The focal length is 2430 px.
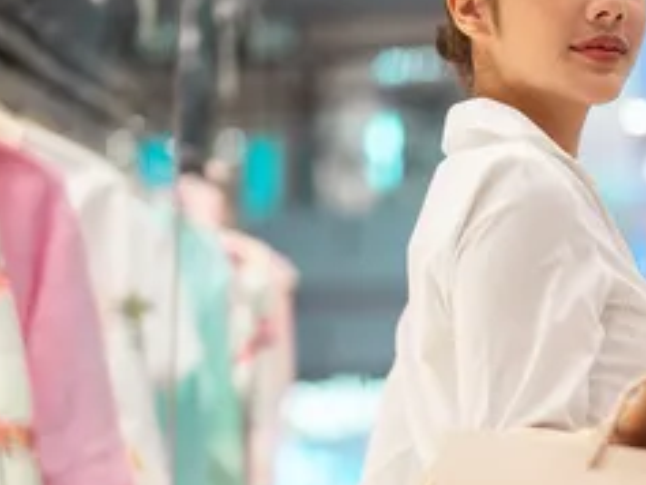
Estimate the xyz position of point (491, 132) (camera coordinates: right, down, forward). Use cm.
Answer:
(13, -8, 181)

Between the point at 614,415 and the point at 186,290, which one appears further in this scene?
the point at 186,290

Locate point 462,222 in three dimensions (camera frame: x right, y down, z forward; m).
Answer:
(0.10, -0.01, 1.72)

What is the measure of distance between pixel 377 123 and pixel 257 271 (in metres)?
0.41

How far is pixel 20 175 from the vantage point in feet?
9.37

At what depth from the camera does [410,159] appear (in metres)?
4.49

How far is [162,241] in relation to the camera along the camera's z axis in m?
3.51

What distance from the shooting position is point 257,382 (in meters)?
4.25

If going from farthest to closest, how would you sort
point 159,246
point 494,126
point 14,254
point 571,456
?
1. point 159,246
2. point 14,254
3. point 494,126
4. point 571,456

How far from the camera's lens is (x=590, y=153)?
4229 mm

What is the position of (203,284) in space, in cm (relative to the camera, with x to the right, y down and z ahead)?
(-20, 7, 397)

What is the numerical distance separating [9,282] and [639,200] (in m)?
2.78

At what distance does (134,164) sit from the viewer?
3454mm

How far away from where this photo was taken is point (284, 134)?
4.46m

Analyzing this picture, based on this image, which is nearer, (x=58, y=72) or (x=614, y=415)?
(x=614, y=415)

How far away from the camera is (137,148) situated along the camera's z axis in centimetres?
348

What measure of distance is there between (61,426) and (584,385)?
128 cm

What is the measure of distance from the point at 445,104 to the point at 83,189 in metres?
1.00

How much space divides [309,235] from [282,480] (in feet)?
1.55

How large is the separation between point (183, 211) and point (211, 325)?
0.95ft

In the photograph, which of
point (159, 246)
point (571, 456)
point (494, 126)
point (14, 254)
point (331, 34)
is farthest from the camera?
point (331, 34)

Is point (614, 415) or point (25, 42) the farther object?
point (25, 42)

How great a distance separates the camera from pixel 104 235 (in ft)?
10.9
